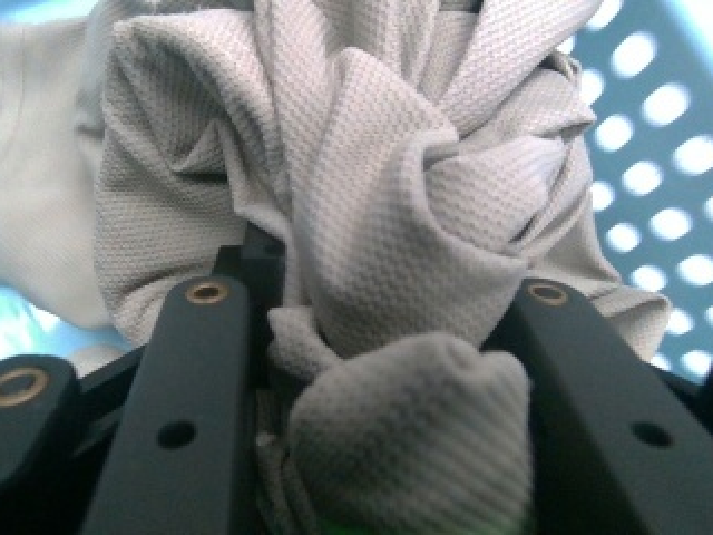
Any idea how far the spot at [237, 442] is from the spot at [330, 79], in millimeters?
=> 61 millimeters
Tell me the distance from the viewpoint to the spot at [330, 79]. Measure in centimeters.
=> 8.4 centimeters
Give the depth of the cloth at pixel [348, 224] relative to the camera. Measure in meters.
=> 0.074 meters
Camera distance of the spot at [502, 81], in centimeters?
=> 9.2 centimeters
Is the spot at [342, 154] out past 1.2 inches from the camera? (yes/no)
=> yes
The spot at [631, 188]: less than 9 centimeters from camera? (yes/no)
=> no
